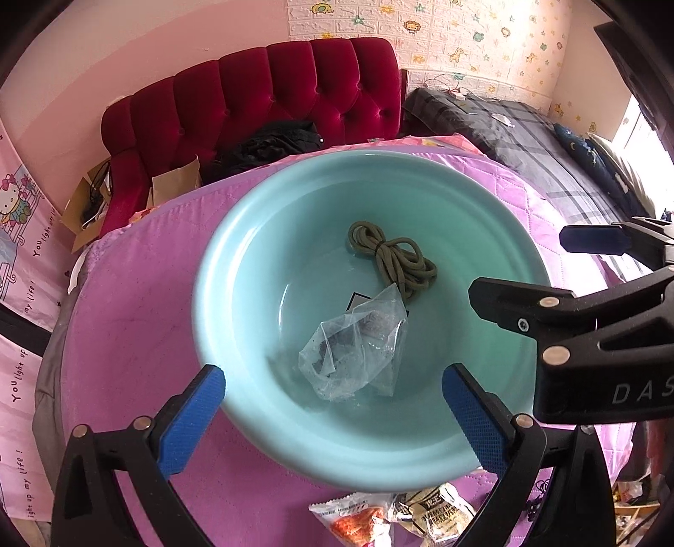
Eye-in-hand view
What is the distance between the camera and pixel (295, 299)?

Around 24.6 cm.

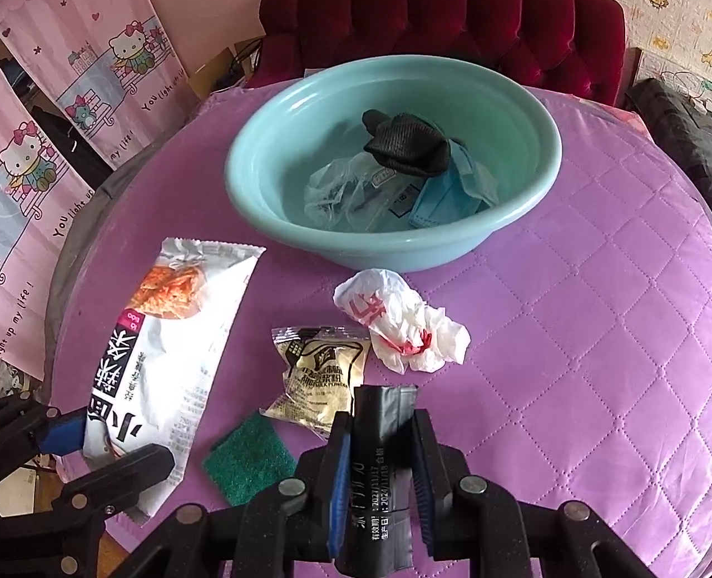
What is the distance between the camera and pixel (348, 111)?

Around 34.3 cm.

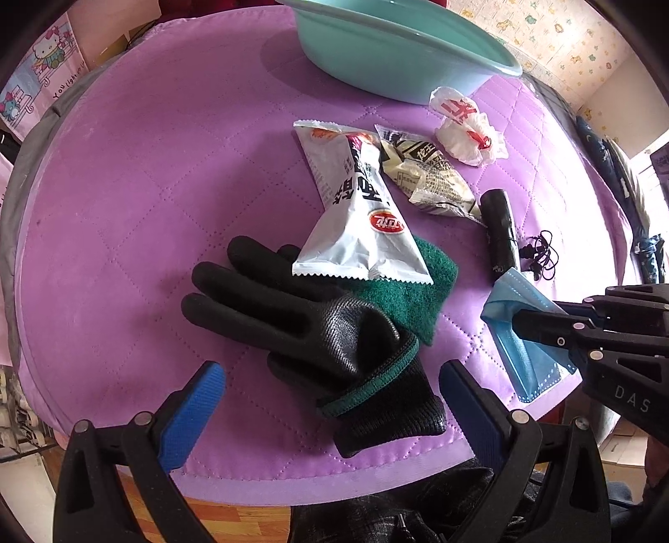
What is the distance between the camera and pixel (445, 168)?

Around 15.8 cm.

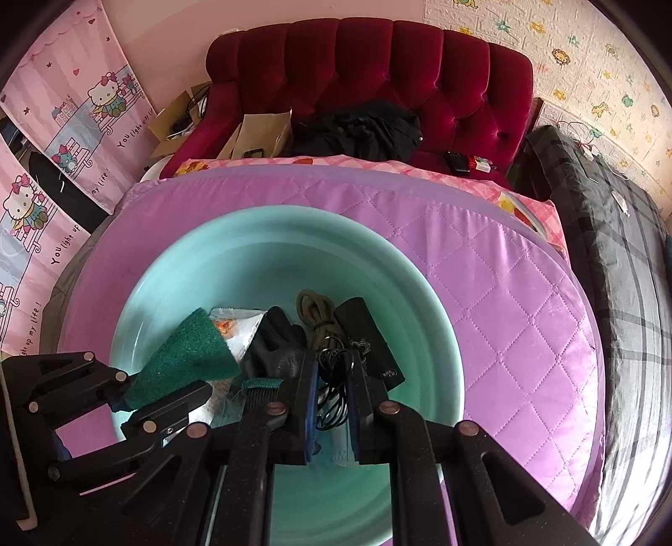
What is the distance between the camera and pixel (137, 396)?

Around 9.5 cm.

